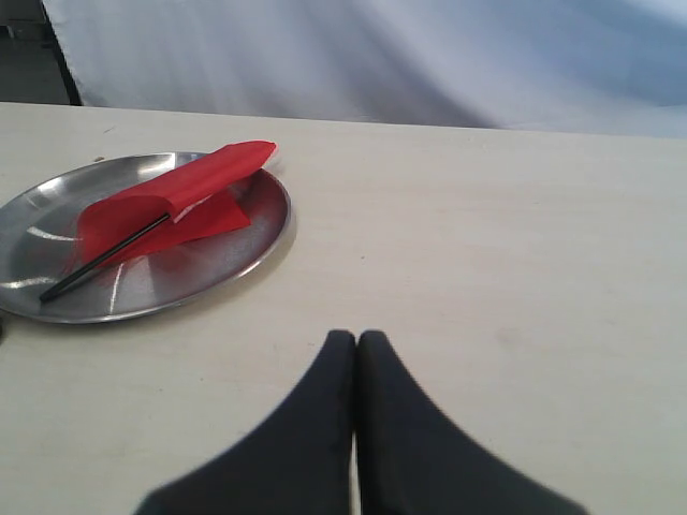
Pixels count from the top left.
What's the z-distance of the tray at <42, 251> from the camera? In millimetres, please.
Looks like 456 millimetres.
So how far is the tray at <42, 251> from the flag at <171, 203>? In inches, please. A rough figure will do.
Just about 5 inches.
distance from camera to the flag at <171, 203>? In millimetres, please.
The flag at <171, 203> sits about 455 millimetres away.
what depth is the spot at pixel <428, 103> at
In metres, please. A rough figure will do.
Depth: 1.16 metres.
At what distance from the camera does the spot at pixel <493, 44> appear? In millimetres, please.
The depth is 1080 millimetres.
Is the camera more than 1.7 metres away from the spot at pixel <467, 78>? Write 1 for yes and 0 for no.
0
